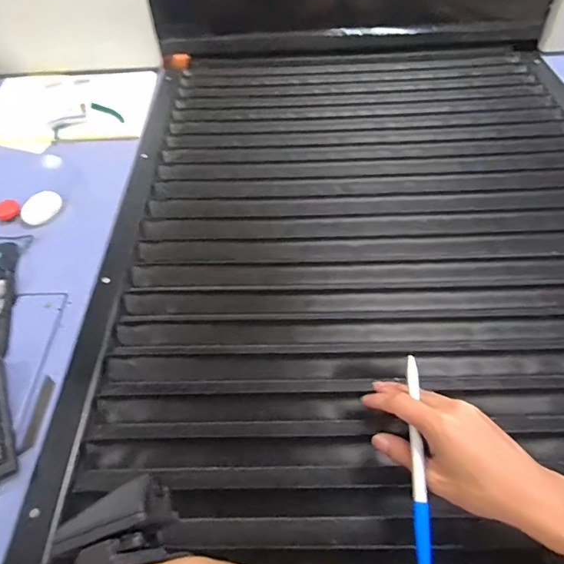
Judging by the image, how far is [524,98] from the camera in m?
0.85

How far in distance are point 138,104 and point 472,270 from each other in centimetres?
66.4

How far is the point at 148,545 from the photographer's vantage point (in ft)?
0.80

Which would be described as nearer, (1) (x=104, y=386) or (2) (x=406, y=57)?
(1) (x=104, y=386)

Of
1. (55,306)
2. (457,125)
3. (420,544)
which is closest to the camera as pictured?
(420,544)

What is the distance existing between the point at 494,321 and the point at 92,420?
474mm

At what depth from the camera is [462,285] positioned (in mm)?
589

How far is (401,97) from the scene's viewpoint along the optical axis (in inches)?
34.98

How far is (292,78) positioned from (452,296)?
62.2cm

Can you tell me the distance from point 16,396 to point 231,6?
1718 millimetres

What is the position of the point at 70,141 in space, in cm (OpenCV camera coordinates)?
(-37.4, -24.8, 78.3)

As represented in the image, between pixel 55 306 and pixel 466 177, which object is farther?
pixel 466 177

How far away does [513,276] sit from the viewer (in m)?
0.59

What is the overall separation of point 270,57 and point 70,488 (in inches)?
36.30

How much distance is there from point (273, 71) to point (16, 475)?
0.89 metres

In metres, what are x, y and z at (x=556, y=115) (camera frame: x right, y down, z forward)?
(0.480, -0.291, 0.801)

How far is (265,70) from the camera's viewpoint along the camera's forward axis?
98.6 cm

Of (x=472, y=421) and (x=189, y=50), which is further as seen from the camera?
(x=189, y=50)

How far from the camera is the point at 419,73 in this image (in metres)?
0.94

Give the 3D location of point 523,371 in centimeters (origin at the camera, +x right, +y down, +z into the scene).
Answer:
(27.0, 10.0, 51.0)

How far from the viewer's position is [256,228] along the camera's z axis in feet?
2.17

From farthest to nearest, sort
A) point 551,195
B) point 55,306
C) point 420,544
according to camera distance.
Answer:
point 551,195, point 55,306, point 420,544

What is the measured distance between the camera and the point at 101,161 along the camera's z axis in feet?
2.47
